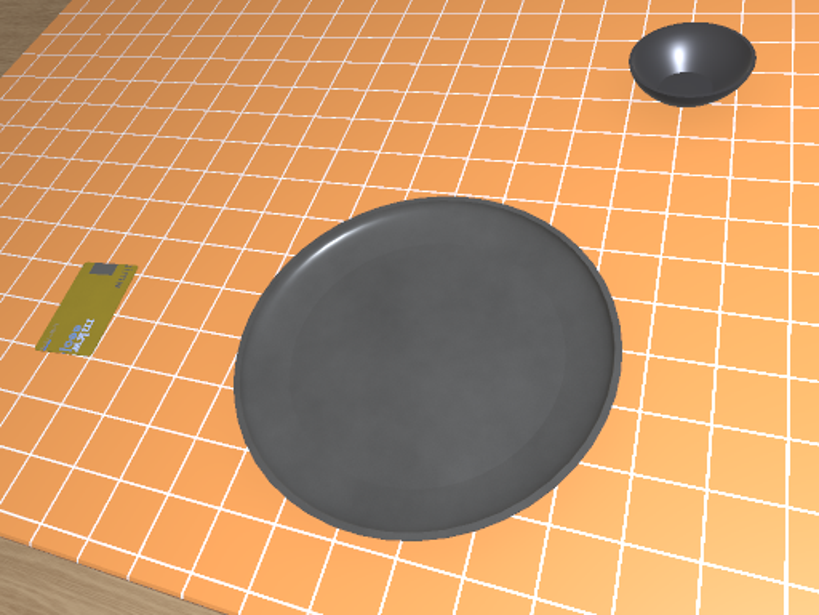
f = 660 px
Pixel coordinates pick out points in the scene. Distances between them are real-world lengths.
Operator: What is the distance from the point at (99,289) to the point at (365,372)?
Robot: ~25 cm
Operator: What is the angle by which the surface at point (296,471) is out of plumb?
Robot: ~69°
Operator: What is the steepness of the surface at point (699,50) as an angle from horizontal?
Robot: ~47°
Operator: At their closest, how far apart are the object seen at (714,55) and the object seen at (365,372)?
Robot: ~14 cm
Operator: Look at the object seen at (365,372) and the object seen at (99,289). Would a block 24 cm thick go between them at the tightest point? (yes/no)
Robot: No
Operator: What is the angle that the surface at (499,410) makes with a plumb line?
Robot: ~90°
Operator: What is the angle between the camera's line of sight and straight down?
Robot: ~36°
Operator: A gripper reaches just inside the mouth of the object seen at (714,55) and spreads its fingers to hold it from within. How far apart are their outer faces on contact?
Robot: ~9 cm
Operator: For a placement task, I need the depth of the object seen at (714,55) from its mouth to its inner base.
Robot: ~3 cm
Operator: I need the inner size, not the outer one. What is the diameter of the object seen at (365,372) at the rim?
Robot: ~24 cm
